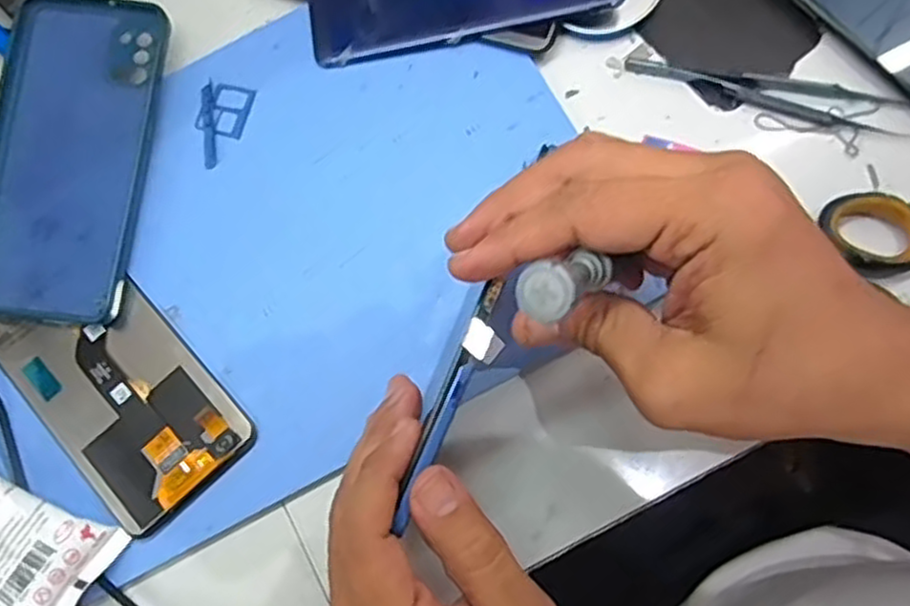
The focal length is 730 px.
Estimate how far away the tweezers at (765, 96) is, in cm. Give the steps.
Edges: (623, 60), (906, 107)
Physical size across the line of sight ~ 14.0 cm
Apparent size = sqrt((906 - 623)**2 + (107 - 60)**2) = 287 px
Distance from the camera = focal length * physical size / apparent size = 730 * 14.0 / 287 = 35.6 cm
